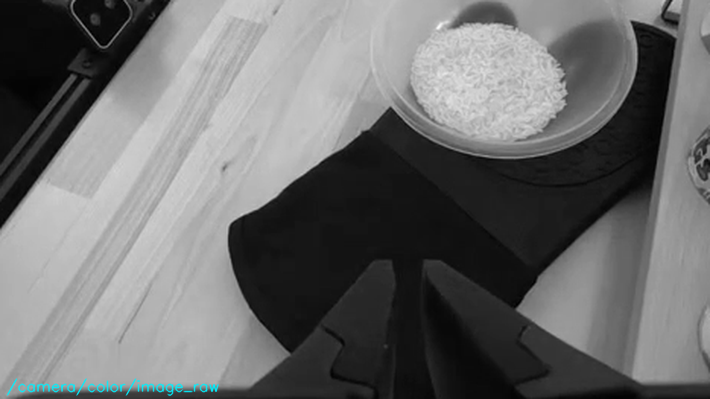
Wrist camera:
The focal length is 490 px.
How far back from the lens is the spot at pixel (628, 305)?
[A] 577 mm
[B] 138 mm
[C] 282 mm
C
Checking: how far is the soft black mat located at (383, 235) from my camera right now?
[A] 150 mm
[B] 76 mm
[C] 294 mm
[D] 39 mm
C
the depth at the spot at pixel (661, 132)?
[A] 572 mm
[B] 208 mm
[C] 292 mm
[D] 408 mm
C
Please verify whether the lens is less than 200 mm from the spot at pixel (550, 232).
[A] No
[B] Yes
A
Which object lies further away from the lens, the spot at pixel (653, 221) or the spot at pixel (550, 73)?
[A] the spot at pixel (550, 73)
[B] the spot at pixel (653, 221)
A
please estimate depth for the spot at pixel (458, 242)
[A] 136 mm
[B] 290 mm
B
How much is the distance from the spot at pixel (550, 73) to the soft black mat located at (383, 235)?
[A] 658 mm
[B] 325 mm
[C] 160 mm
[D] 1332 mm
C
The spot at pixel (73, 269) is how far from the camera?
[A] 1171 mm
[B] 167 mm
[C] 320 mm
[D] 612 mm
C
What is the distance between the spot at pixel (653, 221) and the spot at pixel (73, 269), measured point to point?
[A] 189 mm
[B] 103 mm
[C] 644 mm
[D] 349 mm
D
